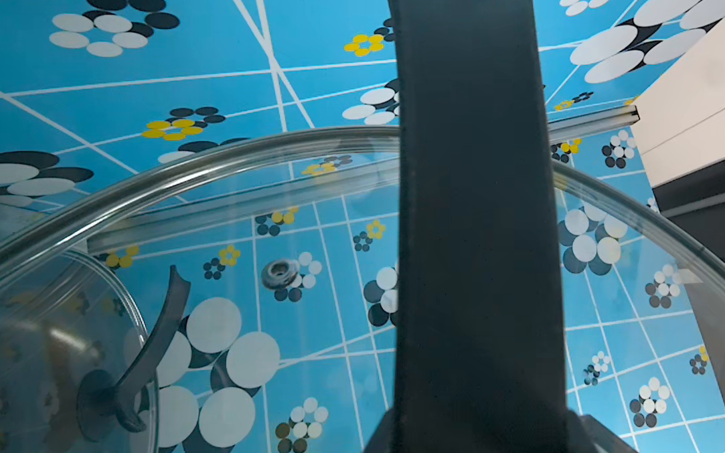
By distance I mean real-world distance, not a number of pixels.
[INFO] straight-line distance the spot at pixel [333, 21] to the spot at pixel [596, 280]: 25.1 in
[INFO] straight-line distance the spot at pixel [474, 129] to the spot at pixel [610, 89]: 29.5 in
[INFO] straight-line distance the spot at pixel [126, 59] to the spot at pixel [557, 449]: 16.9 in
[INFO] farther from viewpoint the spot at pixel [474, 129] vs the spot at pixel [610, 89]: the spot at pixel [610, 89]
[INFO] estimated depth of the spot at pixel [557, 449]: 3.1 in
[INFO] depth reading for the spot at pixel [333, 21]: 15.4 in
[INFO] farther one between the spot at pixel [382, 438] and the spot at pixel [596, 280]: the spot at pixel [596, 280]
[INFO] the spot at pixel [126, 59] distance to camera: 16.1 in
